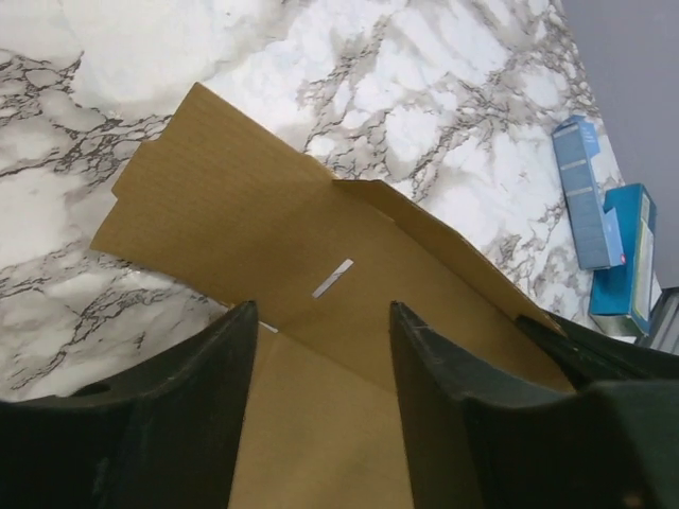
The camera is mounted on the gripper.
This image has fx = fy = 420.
<question>Which is closer to the hand's fingertips, the box at 576,143 or the cardboard at 223,209?</question>
<answer>The cardboard.</answer>
